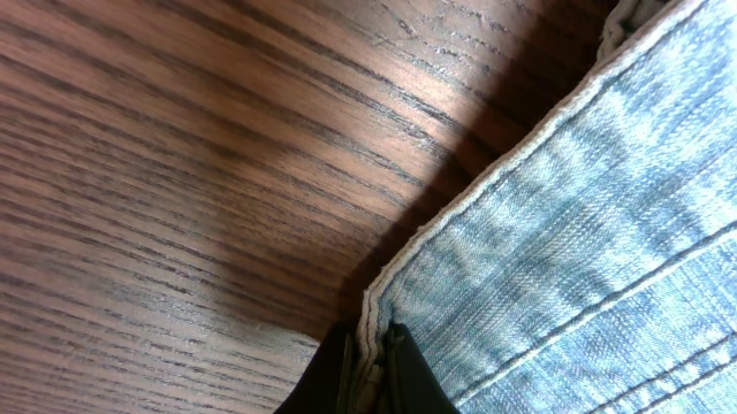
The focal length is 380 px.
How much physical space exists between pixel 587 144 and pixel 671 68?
0.021 meters

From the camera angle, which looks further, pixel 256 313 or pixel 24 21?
pixel 256 313

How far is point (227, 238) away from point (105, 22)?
0.048 metres

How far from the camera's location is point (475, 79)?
0.270 feet

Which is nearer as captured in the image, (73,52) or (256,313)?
(73,52)

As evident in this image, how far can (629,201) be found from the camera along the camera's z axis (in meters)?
0.090

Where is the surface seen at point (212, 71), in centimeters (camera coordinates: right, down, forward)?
(-3.1, -2.7, 7.4)

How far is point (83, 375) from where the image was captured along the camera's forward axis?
0.092 meters

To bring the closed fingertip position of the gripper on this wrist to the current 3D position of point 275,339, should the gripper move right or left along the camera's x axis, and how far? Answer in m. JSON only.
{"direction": "left", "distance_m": 0.023}

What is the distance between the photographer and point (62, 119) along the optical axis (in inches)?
2.88

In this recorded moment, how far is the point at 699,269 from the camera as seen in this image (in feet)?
0.323

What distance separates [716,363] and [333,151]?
12.9 cm

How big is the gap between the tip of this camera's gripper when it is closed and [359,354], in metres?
0.011

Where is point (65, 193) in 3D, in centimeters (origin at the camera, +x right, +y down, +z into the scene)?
(-6.4, -0.3, 7.8)

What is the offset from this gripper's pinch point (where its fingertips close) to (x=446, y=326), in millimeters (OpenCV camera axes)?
(21, -3, 3)

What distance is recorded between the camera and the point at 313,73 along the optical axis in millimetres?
77

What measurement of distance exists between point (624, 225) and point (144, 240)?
0.375ft

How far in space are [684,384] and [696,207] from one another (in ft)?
0.195

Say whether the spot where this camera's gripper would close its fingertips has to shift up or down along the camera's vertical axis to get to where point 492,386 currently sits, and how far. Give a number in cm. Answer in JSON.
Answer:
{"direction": "down", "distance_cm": 1.8}

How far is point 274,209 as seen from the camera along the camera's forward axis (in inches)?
3.36

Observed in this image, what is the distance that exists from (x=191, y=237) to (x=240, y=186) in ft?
0.054

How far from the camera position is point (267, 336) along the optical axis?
0.314ft

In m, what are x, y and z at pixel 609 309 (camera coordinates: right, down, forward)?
(0.065, 0.028, 0.101)

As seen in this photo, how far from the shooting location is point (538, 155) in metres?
0.083
